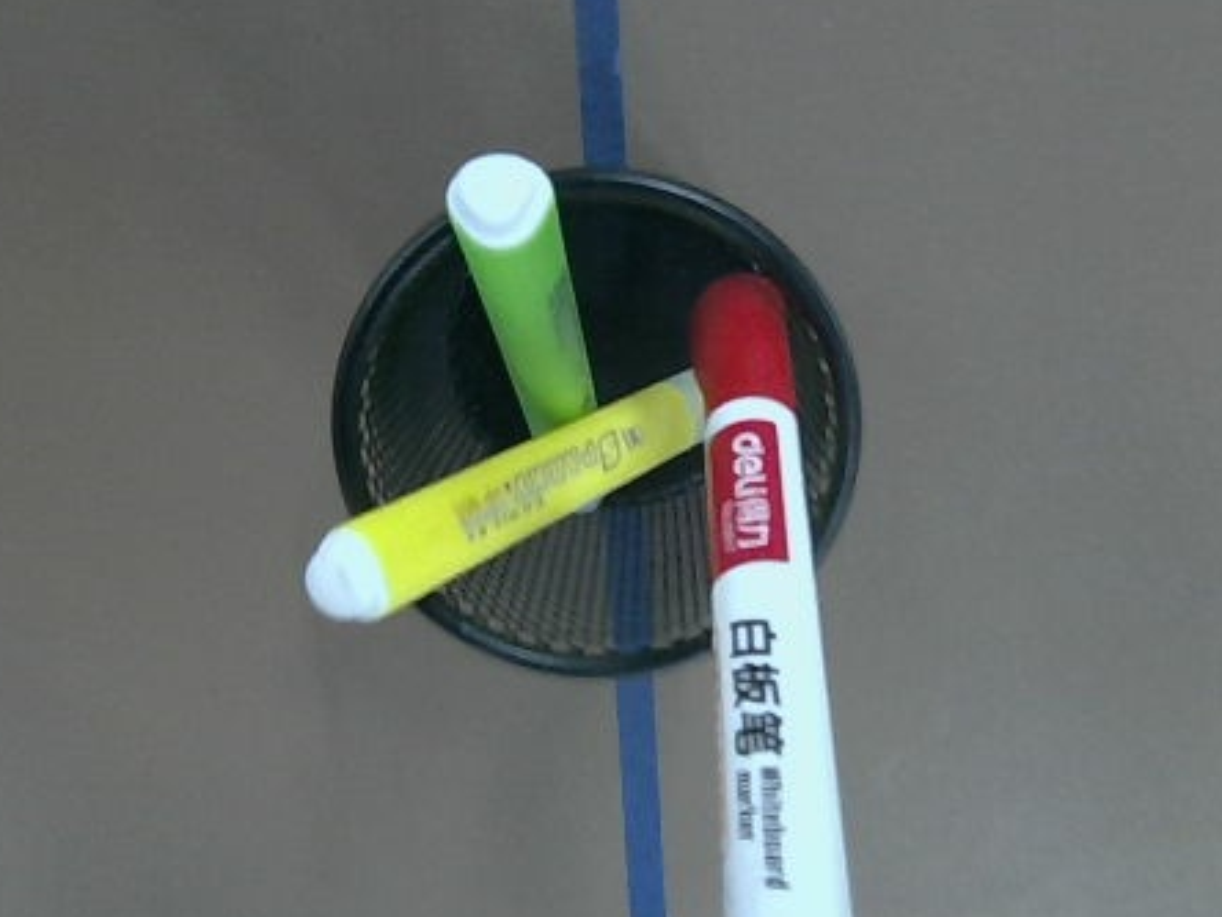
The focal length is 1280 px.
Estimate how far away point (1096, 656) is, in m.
0.339
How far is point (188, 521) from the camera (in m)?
0.318
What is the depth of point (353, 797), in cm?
34.2
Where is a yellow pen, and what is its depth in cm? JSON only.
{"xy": [405, 549], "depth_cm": 20.5}
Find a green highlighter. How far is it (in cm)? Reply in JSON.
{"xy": [502, 194], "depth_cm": 18.2}
